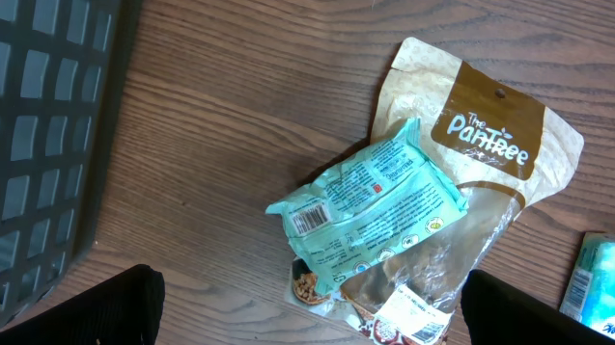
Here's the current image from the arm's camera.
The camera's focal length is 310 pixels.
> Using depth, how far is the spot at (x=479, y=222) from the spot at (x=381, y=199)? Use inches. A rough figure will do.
It comes to 3 in.
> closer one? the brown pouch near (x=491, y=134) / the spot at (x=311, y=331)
It looks like the brown pouch near (x=491, y=134) is nearer.
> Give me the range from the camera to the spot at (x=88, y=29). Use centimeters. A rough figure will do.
Estimated at 20 cm.
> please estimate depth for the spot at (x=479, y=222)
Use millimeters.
Approximately 210 mm.
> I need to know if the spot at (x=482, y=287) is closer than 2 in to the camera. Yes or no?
no
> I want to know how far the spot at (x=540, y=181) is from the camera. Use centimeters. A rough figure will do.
Approximately 21 cm.
